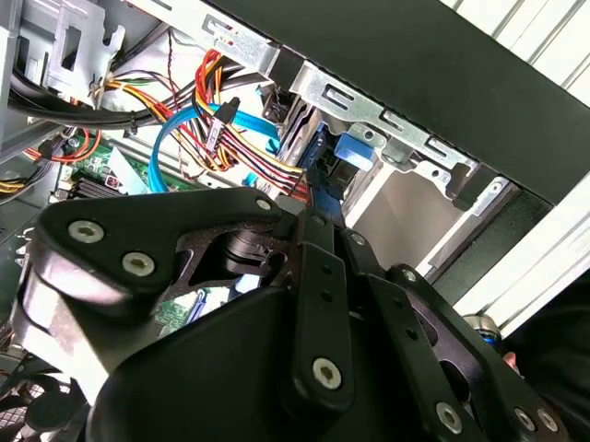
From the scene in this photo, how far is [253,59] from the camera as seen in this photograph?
0.129m

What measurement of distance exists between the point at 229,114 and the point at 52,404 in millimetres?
344

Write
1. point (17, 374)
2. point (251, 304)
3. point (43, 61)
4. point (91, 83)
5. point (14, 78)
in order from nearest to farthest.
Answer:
1. point (251, 304)
2. point (14, 78)
3. point (91, 83)
4. point (43, 61)
5. point (17, 374)

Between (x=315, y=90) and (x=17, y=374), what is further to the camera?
(x=17, y=374)

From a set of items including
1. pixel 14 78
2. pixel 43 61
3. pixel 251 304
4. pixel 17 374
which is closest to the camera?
pixel 251 304

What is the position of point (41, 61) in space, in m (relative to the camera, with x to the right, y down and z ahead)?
(-0.191, -0.120, 0.273)

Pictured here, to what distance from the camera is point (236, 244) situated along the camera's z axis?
109 millimetres

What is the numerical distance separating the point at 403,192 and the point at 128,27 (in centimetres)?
24.0

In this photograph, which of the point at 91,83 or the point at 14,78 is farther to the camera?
the point at 91,83

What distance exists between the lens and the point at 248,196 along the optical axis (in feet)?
0.369

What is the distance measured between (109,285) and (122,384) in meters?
0.018

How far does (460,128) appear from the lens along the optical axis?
13.9 centimetres

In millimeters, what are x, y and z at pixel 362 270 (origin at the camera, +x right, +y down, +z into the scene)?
(21, 16, 112)

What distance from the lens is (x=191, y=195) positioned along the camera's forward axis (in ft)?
0.323

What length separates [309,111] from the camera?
20.2 centimetres

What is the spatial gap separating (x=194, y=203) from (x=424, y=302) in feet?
0.241

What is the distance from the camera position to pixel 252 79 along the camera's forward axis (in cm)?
22.4

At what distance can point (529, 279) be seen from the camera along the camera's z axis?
40.5cm

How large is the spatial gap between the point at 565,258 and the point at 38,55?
0.527m

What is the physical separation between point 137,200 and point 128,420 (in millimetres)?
50

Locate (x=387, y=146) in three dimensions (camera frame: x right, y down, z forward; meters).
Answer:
(0.042, -0.032, 0.163)

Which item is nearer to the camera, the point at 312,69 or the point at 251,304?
the point at 251,304

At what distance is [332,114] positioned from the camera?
0.460ft
